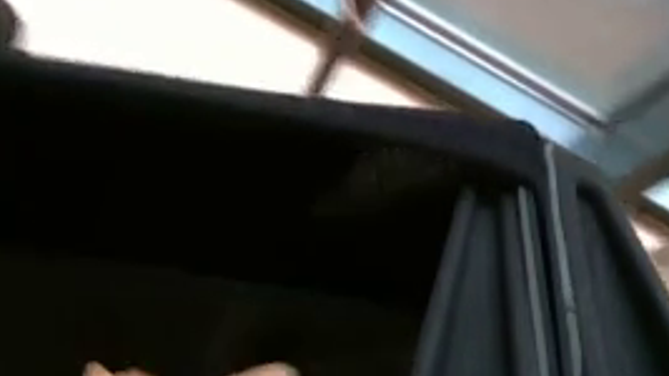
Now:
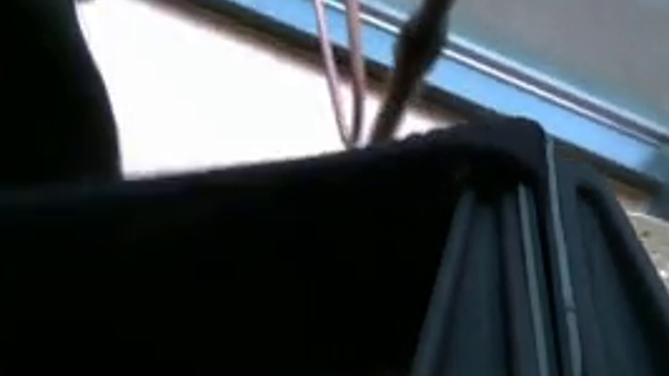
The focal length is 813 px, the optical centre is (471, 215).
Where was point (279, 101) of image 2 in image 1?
[222, 44]
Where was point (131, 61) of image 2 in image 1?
out of view
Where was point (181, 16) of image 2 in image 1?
out of view
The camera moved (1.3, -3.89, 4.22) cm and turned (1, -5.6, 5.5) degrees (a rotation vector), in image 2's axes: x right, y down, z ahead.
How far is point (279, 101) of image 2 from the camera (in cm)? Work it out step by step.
Match in image 1: (222, 44)
Lens distortion: small
With the camera's turn undone = (222, 44) rotated by (-1, 5.6, -5.5) degrees = (293, 83)
Shift in y = 83 − 101 = -18 px
Pixels from centre = 83 − 215 = -132 px
Depth = (focal length × move down − pixels from centre × move ahead) ÷ shift = (813 × (-3.89) − (-132) × 4.22) ÷ (-18) = (-3162.57 − (-557.04)) ÷ (-18) = -2605.53 ÷ (-18) = 144.8 cm
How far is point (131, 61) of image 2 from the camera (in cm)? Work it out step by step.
Match in image 1: out of view, so can't triangulate
Depth ≈ 137.7 cm
